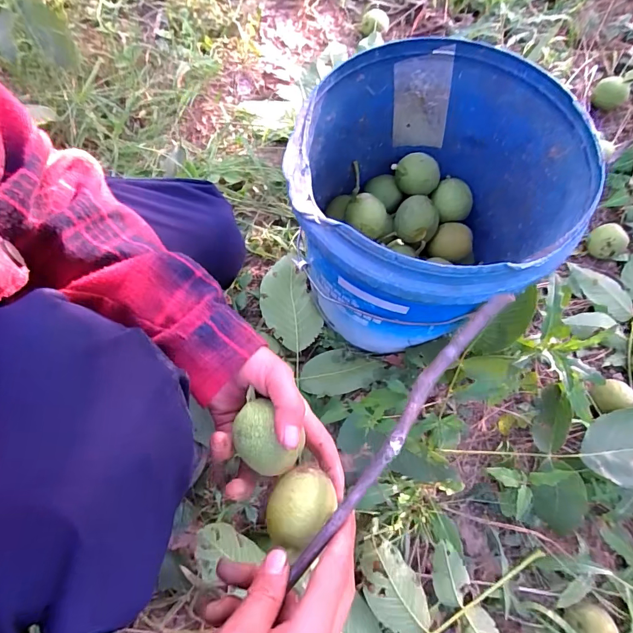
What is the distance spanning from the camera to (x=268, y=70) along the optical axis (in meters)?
0.742

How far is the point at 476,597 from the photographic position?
0.427 metres

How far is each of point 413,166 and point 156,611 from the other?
0.570 m

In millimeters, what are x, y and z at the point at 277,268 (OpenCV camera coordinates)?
(-53, -65, 558)

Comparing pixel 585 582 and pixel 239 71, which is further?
pixel 239 71

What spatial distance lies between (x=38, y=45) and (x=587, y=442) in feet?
2.977

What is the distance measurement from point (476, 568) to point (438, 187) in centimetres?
45.3

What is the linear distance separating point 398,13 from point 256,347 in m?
0.871

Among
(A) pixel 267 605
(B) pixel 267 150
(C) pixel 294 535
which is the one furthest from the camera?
(B) pixel 267 150

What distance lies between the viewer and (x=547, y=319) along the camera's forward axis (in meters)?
0.440

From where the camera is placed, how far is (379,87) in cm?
42.4

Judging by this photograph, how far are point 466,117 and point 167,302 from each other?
15.09 inches

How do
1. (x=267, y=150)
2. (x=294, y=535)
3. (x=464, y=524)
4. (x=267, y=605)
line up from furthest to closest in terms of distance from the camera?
(x=267, y=150)
(x=464, y=524)
(x=294, y=535)
(x=267, y=605)

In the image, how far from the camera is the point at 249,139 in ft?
2.225

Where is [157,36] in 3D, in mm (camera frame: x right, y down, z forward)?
(-271, -478, 717)

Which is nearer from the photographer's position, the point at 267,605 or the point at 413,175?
the point at 267,605

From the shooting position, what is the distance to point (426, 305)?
1.217 feet

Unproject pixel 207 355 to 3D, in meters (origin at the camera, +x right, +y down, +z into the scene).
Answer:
(-0.073, 0.027, 0.279)

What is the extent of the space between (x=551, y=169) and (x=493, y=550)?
423 millimetres

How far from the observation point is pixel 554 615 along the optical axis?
1.353 feet

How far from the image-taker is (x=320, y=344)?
1.797 ft

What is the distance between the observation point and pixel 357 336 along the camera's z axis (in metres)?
0.505

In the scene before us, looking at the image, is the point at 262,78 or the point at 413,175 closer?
the point at 413,175
